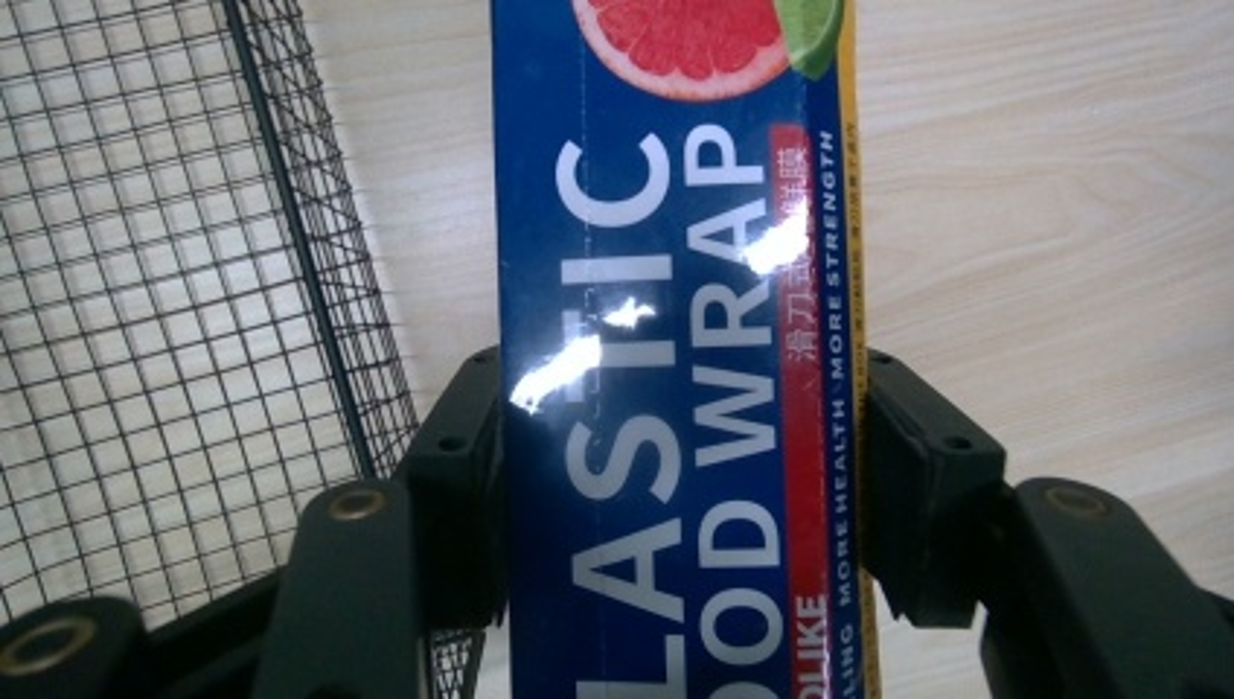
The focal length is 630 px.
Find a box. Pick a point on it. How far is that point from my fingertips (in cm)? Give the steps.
Where the fingertips would meet: at (674, 385), depth: about 11.2 cm
Box: at (682, 353), depth: about 7.1 cm
Forward = object depth - fingertip depth = 7.1 - 11.2 = -4.1 cm
Right of the fingertips: about -0.3 cm
Down from the fingertips: about -0.6 cm
Total distance = sqrt(forward^2 + right^2 + down^2) = sqrt((-4.1)^2 + (-0.3)^2 + (-0.6)^2) = 4.2 cm
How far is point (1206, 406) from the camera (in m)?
0.28
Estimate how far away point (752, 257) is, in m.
0.07
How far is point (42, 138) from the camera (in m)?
0.22
